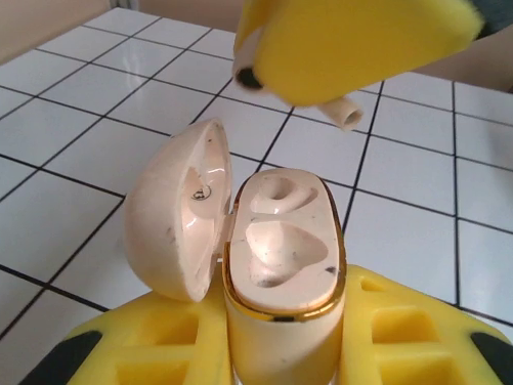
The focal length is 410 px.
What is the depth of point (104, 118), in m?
0.47
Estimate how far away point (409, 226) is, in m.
0.38
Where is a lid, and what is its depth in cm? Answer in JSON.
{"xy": [178, 201], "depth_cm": 6.4}
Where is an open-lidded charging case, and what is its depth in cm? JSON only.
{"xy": [279, 244], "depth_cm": 8.0}
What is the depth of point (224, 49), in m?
0.64
